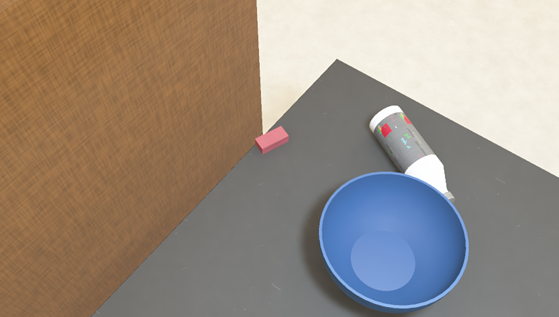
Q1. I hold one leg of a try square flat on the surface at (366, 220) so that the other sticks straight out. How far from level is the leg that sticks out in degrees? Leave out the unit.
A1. 50

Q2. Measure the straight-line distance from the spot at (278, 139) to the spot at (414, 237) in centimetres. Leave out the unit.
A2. 28.4

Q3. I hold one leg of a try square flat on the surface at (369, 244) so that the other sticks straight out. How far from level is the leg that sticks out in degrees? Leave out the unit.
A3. 90

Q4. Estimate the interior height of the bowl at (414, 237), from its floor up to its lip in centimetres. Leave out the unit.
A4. 9.1

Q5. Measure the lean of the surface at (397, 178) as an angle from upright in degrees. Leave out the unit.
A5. 4

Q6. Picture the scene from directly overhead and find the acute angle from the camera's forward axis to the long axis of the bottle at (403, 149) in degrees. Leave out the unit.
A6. 25

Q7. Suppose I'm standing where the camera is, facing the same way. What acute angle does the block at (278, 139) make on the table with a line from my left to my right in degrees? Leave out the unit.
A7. 31

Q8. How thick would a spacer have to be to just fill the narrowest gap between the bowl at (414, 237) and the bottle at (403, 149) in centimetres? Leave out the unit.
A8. 2.7

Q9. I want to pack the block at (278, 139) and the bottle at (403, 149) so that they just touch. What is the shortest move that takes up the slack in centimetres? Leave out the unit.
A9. 14.4

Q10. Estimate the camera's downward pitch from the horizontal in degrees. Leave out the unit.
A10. 57

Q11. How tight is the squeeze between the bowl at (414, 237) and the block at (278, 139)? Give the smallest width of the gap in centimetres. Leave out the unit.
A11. 17.3

